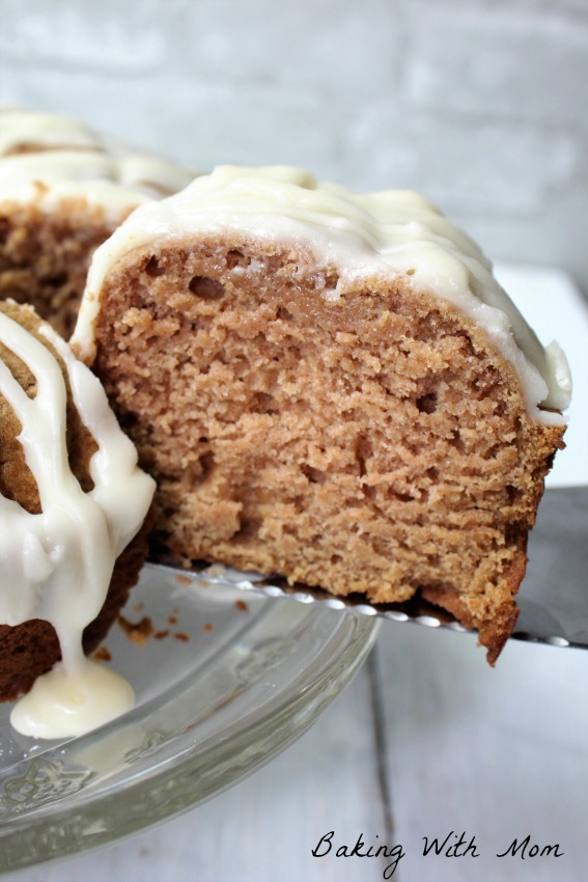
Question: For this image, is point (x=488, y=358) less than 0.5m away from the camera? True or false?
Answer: true

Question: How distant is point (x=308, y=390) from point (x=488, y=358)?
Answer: My estimate is 3cm.

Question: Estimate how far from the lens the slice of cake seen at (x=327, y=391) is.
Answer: About 26cm.

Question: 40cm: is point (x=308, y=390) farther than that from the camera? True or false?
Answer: false

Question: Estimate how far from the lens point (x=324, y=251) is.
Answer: About 24cm from the camera.

